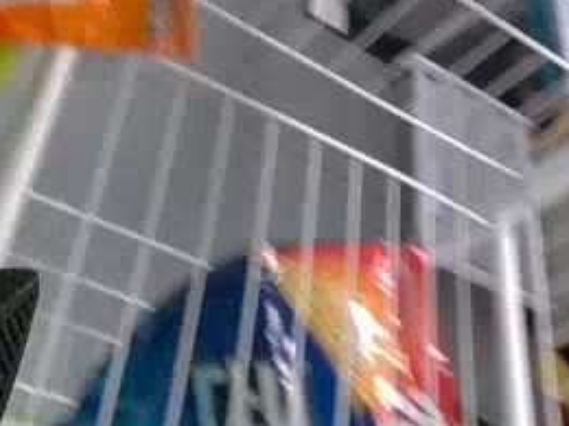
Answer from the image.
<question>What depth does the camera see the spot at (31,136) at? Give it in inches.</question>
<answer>The spot at (31,136) sits about 12.7 inches away.</answer>
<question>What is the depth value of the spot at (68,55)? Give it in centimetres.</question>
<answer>I'd estimate 35.1 centimetres.</answer>
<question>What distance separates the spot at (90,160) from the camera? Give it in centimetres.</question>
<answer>Roughly 153.6 centimetres.</answer>
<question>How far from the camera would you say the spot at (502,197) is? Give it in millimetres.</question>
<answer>About 466 millimetres from the camera.</answer>
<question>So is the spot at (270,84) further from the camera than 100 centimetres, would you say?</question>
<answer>Yep</answer>
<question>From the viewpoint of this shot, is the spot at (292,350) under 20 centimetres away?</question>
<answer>Nope</answer>
